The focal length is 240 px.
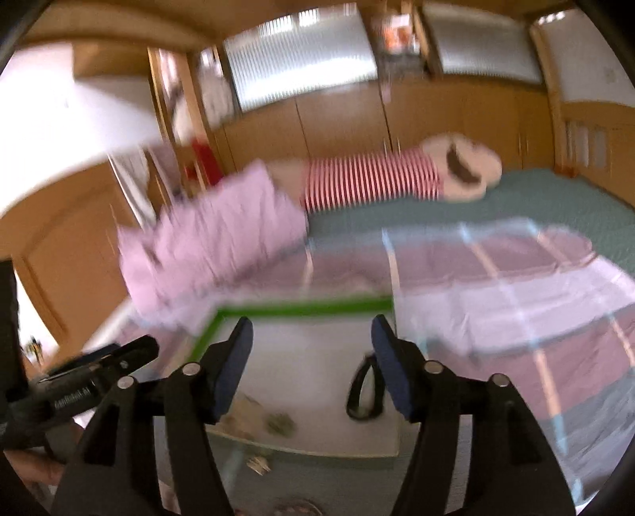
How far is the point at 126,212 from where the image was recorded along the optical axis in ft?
1.94

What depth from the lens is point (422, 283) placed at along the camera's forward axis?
1.343 ft

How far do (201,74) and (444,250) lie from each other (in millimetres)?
1346

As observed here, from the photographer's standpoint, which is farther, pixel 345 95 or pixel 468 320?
pixel 345 95

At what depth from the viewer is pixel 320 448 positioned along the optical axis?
0.21m

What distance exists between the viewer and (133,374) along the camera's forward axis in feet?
1.12

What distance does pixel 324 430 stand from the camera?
22.6 cm

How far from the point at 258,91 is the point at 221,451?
1.33m

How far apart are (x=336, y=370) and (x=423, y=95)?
1129mm

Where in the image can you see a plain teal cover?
(535, 195)

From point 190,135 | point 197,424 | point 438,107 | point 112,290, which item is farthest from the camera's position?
point 190,135

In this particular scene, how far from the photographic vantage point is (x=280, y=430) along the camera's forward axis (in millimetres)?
233

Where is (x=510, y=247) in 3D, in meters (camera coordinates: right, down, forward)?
(0.431, -0.025, 0.411)

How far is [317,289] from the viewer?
478 millimetres

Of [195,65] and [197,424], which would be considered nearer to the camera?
[197,424]

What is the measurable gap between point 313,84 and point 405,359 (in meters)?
1.23

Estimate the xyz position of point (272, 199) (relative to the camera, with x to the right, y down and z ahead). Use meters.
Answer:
(-0.113, -0.163, 0.650)

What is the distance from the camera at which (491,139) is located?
855 millimetres
